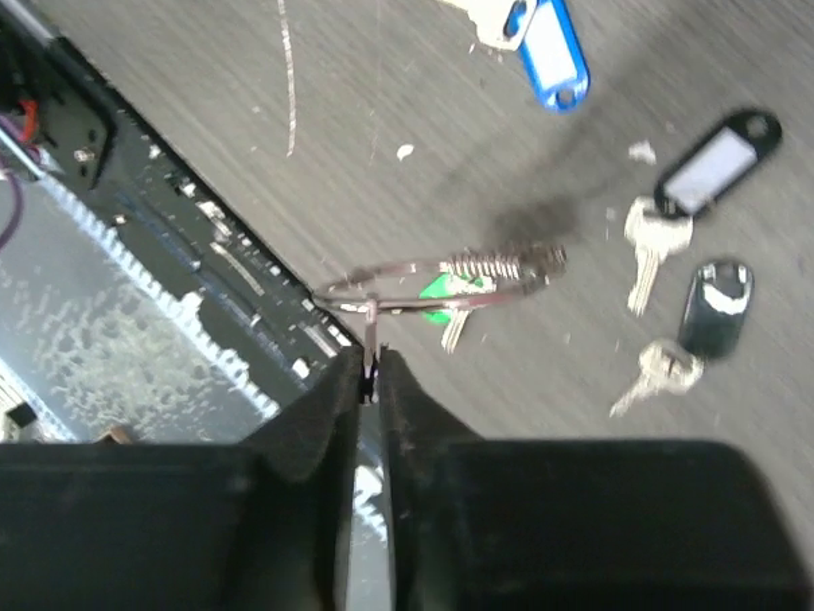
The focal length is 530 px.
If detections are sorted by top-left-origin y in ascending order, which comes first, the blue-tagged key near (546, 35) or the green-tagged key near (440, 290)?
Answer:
the blue-tagged key
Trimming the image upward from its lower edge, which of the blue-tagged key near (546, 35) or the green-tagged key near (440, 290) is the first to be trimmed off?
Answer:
the green-tagged key
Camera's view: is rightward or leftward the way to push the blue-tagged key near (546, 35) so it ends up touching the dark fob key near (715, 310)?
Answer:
rightward
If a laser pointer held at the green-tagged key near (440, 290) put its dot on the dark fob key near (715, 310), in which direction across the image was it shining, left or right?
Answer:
right
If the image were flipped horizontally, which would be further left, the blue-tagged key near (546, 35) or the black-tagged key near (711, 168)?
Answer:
the black-tagged key
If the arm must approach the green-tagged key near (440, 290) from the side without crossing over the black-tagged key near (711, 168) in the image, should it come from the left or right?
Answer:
left
